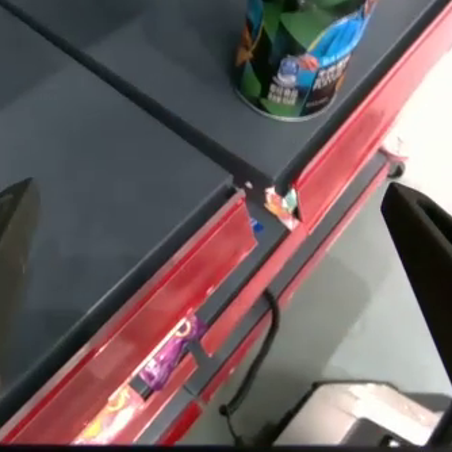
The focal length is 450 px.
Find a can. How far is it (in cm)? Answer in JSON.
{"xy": [311, 0], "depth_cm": 20.9}
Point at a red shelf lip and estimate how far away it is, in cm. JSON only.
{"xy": [60, 410], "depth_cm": 19.9}
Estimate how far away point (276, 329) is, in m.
1.065
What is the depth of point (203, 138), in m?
0.266
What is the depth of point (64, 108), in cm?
27.1
